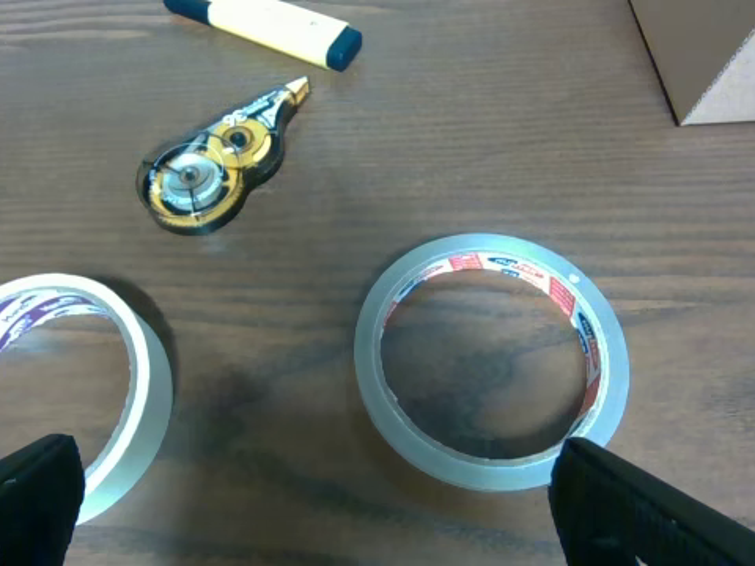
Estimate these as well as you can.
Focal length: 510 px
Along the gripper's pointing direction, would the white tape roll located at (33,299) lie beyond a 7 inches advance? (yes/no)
No
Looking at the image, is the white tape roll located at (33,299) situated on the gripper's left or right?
Left
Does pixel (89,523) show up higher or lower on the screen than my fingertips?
Lower
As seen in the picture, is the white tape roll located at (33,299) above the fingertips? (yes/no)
Yes
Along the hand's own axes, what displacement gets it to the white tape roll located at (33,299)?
4.3 inches left, 0.8 inches down, 4.1 inches forward
